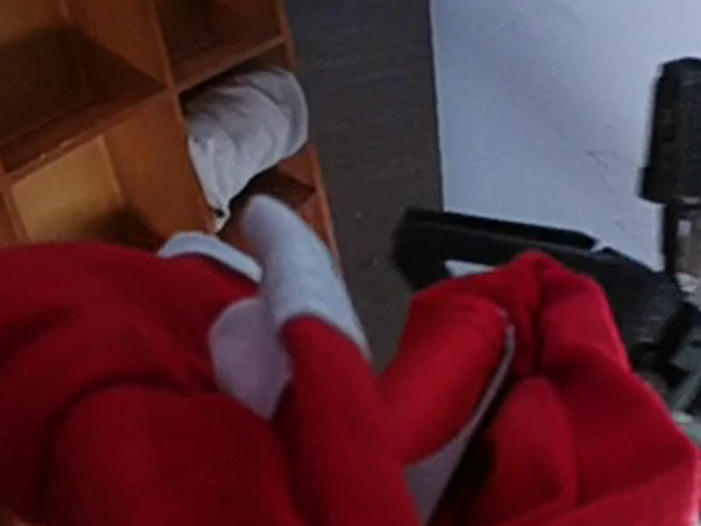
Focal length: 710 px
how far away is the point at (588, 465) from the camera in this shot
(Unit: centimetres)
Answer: 8.3
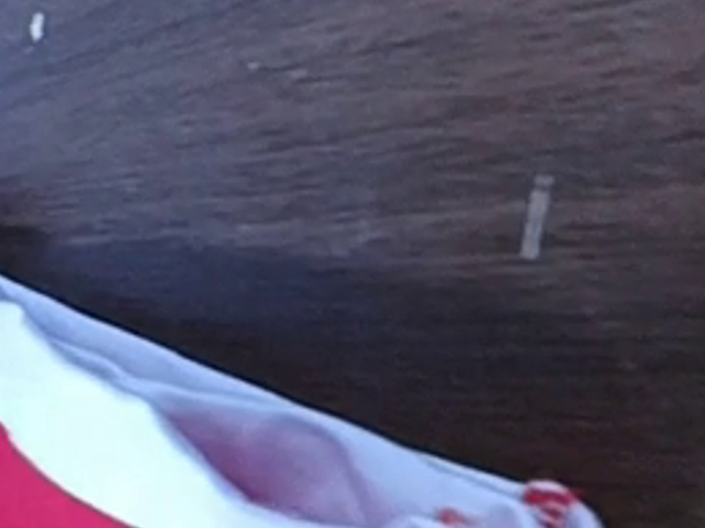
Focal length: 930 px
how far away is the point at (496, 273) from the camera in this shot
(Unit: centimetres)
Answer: 10.2
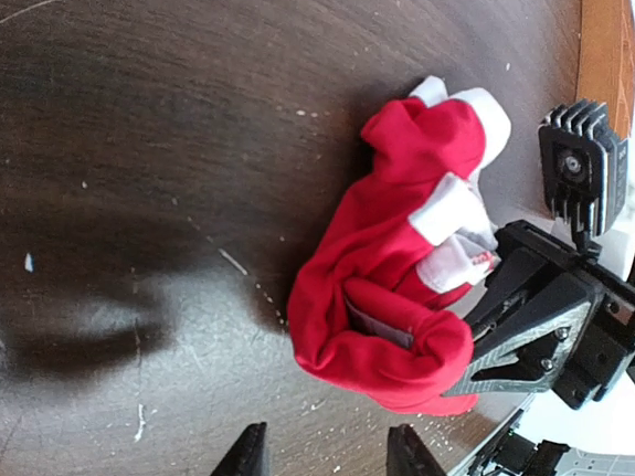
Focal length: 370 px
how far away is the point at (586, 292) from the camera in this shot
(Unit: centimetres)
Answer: 13.6
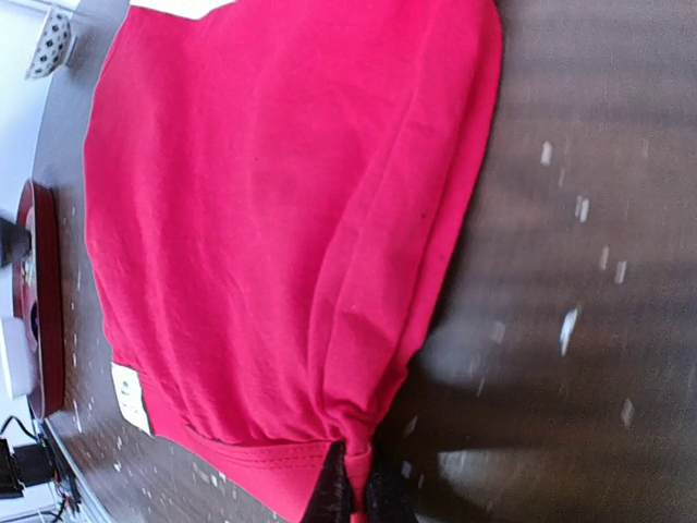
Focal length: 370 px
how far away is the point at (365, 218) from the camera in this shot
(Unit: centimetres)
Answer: 8.8
